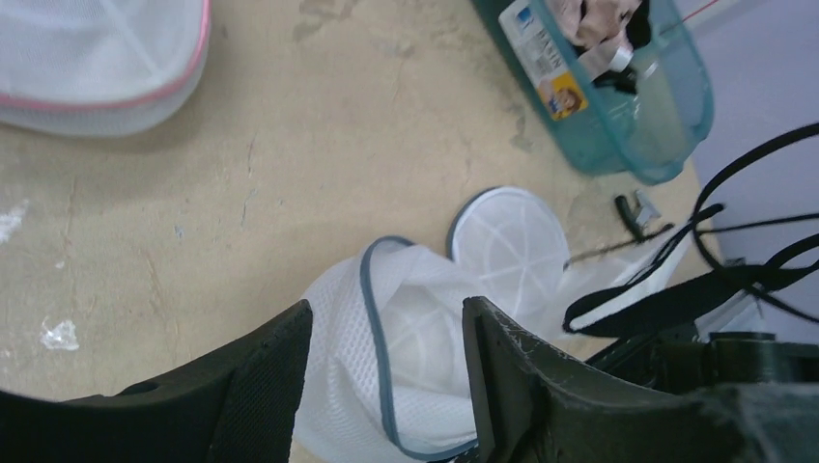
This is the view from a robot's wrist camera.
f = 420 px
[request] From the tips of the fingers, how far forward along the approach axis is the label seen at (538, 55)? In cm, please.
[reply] 33.1 cm
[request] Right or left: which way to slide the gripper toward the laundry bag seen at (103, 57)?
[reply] left
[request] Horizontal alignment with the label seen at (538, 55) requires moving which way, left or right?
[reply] right
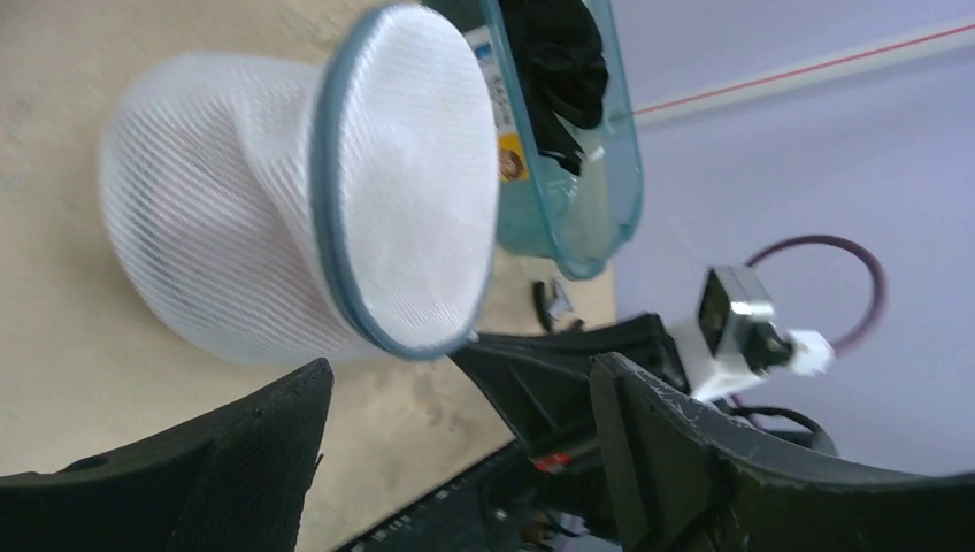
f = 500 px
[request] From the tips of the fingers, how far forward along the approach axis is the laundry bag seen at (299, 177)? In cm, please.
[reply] 5.5 cm
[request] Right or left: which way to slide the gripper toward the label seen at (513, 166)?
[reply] right
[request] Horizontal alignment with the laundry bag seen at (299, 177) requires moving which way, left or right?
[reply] left
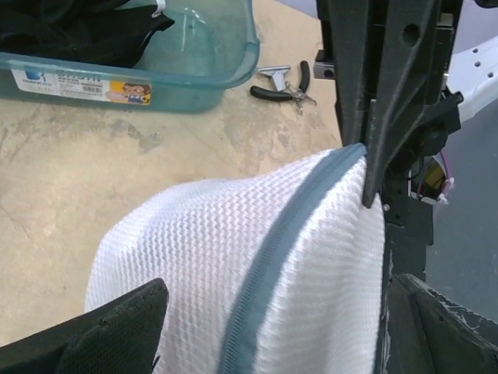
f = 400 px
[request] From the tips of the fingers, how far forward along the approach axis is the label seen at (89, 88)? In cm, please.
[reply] 29.0 cm
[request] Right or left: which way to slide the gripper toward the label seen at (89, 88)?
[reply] left
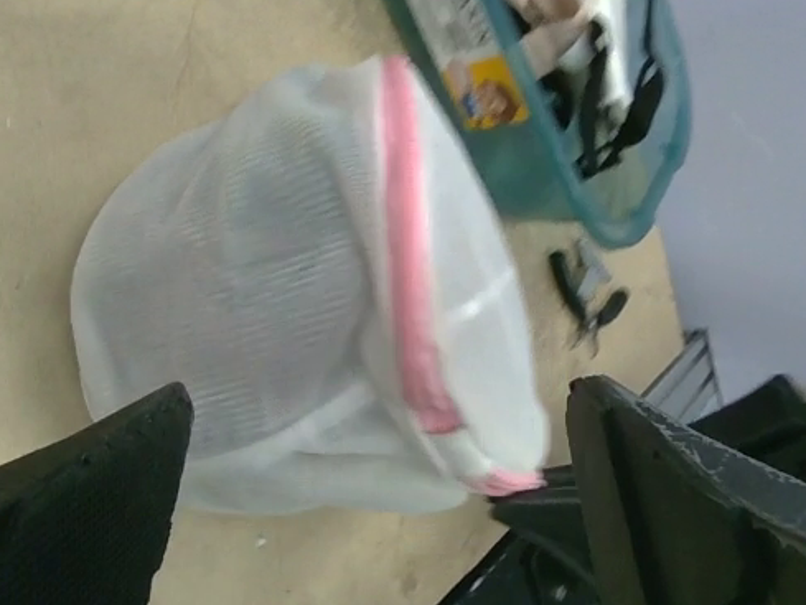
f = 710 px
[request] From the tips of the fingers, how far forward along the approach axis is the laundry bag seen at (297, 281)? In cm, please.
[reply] 5.3 cm
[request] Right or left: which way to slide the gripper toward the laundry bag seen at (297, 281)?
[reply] left
